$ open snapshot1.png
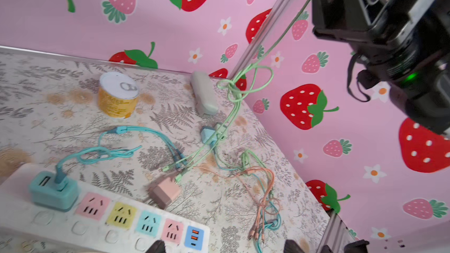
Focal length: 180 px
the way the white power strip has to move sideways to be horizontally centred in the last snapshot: right.
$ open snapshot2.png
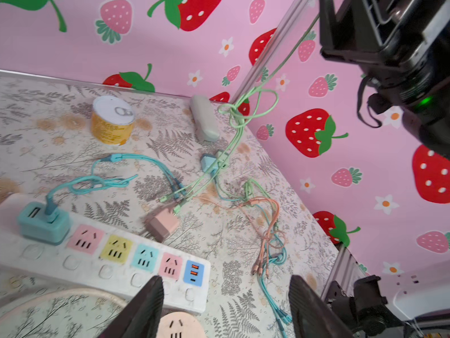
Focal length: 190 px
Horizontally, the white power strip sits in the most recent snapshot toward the left.
